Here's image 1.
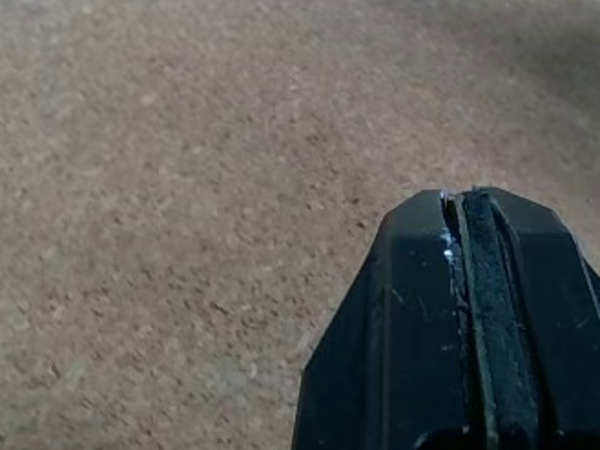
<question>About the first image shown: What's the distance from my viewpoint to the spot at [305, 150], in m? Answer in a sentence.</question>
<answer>The image puts the spot at [305, 150] at a depth of 0.21 m.</answer>
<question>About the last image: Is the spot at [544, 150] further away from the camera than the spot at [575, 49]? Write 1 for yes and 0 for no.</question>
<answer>0</answer>
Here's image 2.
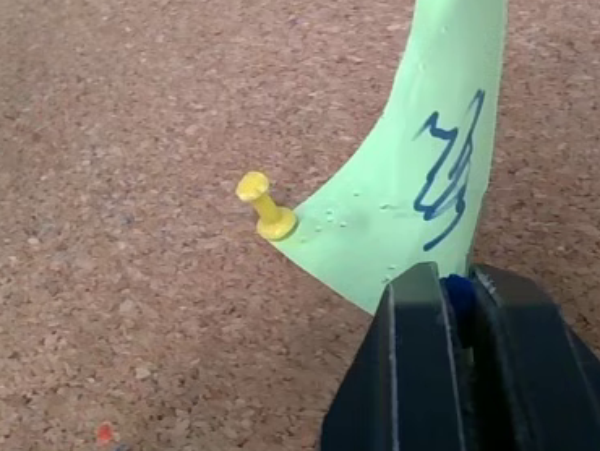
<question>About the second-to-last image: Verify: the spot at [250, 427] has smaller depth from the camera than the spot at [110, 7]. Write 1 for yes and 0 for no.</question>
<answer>1</answer>
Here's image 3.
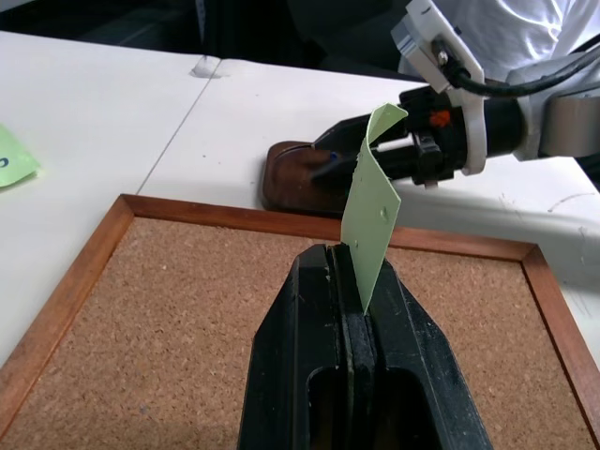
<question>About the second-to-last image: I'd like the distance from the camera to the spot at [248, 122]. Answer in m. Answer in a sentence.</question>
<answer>The range from the camera to the spot at [248, 122] is 0.15 m.</answer>
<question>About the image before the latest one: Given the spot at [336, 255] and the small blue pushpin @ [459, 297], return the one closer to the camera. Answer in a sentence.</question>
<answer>Weighing the spot at [336, 255] against the small blue pushpin @ [459, 297] for camera distance, the nearer is the small blue pushpin @ [459, 297].</answer>
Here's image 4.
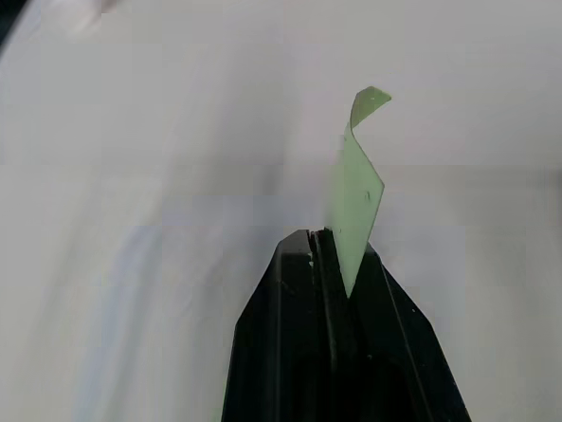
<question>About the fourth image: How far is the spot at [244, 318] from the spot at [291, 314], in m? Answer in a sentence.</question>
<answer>The real-world distance between the spot at [244, 318] and the spot at [291, 314] is approximately 0.01 m.</answer>
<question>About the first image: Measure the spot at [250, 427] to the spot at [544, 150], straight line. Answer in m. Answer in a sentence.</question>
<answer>The distance from the spot at [250, 427] to the spot at [544, 150] is 0.13 m.</answer>
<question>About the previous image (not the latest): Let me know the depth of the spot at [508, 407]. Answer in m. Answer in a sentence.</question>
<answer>Relative to the camera, the spot at [508, 407] sits at a depth of 0.18 m.</answer>
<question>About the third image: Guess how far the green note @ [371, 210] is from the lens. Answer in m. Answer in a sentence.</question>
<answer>By my estimate, the green note @ [371, 210] is 0.07 m from the camera.</answer>
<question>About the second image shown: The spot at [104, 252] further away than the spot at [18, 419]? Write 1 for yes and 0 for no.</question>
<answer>1</answer>
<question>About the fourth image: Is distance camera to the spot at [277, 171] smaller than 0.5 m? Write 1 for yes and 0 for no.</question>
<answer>1</answer>
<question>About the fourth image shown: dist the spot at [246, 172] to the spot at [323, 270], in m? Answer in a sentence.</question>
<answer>As the crow flies, the spot at [246, 172] to the spot at [323, 270] is 0.17 m.</answer>
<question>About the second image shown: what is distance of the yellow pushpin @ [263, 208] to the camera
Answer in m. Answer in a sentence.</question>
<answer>The range from the camera to the yellow pushpin @ [263, 208] is 0.12 m.</answer>
